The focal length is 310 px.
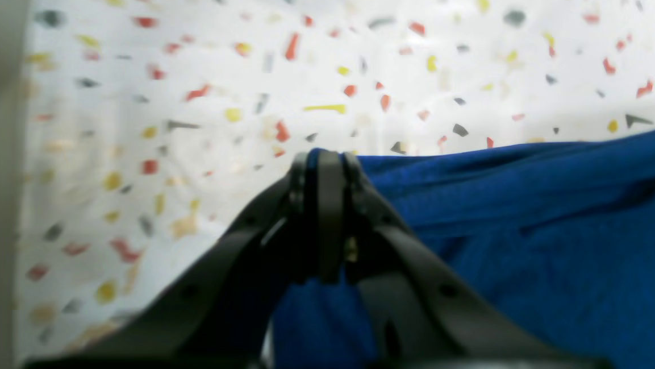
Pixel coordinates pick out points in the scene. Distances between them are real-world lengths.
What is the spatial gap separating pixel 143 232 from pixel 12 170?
102mm

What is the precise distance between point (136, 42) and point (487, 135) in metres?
0.247

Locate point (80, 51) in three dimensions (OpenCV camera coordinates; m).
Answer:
(-0.173, -0.093, 0.212)

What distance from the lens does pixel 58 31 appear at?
0.700 feet

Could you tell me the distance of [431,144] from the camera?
0.202m

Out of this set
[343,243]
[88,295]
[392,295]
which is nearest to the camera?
[392,295]

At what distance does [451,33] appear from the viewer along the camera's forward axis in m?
0.214

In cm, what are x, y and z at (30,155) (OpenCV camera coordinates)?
(-19.7, -1.9, 19.9)

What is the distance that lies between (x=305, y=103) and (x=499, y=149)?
12.9cm

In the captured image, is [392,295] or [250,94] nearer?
[392,295]

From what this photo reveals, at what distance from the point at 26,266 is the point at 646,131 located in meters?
0.407

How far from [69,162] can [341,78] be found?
18.9 centimetres

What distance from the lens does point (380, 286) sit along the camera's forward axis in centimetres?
8.2

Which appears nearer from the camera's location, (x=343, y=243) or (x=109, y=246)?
(x=343, y=243)

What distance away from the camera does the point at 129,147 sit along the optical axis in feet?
0.664

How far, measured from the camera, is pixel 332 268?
10.0 centimetres

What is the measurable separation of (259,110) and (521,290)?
194 millimetres

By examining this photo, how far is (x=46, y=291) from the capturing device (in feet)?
0.609

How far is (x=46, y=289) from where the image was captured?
186mm

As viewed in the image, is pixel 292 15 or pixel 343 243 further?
pixel 292 15

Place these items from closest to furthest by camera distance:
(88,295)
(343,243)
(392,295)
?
1. (392,295)
2. (343,243)
3. (88,295)

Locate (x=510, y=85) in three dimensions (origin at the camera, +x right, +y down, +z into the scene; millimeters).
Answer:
(122, -66, 208)

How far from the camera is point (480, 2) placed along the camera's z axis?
21.6 cm
